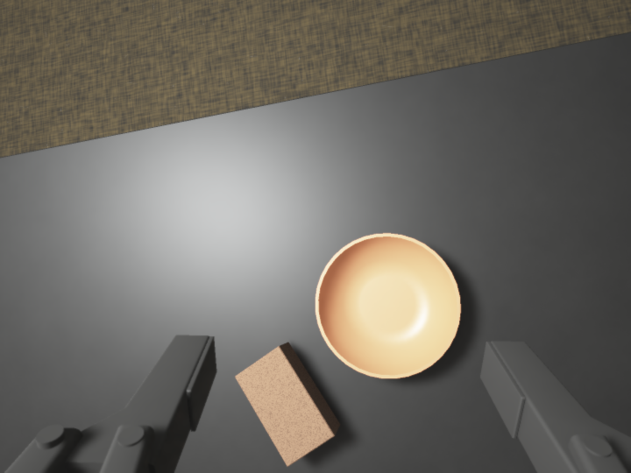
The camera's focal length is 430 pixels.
Operator: Straight-line distance, the box at pixel (288, 403) to the bowl at pixel (387, 306) (cm)? Leave out the unit.
Robot: 13.5
Operator: Tell me the distance between the spot at pixel (354, 432) and the spot at pixel (163, 100). Report lengths in cm. Leave out the unit.
Robot: 113.2
Operator: I want to know how far the bowl at pixel (387, 306) is from the camera. Report lengths in cm. Leave out the unit.
Robot: 43.9
Operator: Estimate depth: the spot at pixel (386, 472). Report lengths in cm. Leave out the unit.
Robot: 42.3
Operator: What distance separates the box at pixel (288, 403) from the camera (cm)? Leave out the unit.
Robot: 41.4
Operator: Distance from camera to the spot at pixel (354, 432): does it exceed 20 cm? Answer yes or no.
Robot: yes
